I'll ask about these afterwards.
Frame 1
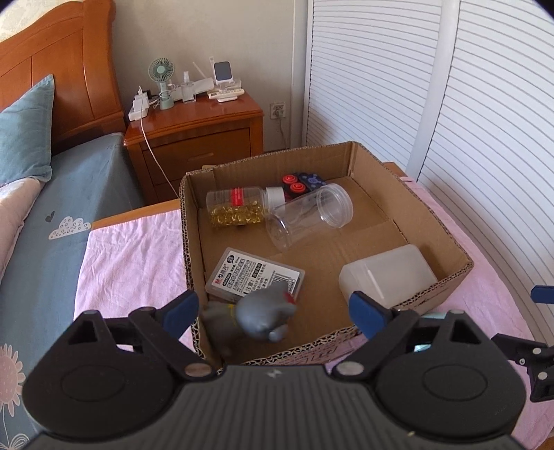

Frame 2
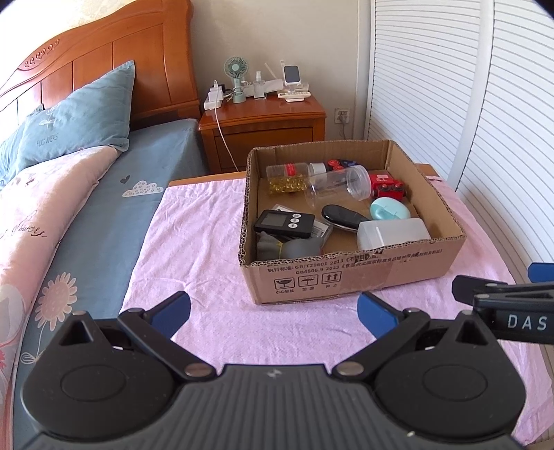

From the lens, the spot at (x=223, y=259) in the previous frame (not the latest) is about 26 cm away.
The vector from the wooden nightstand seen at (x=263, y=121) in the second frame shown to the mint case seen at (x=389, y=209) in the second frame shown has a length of 70 cm.
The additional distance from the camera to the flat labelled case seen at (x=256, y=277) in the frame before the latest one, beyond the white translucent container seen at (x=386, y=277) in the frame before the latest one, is 4 cm.
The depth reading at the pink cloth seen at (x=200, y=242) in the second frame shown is 37 cm.
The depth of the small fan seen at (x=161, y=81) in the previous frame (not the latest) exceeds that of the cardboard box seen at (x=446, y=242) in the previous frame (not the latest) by 56 cm.
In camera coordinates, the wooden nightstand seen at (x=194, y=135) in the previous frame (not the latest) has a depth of 77 cm.
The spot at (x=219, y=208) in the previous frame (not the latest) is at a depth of 29 cm.
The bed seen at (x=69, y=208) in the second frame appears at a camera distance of 54 cm.
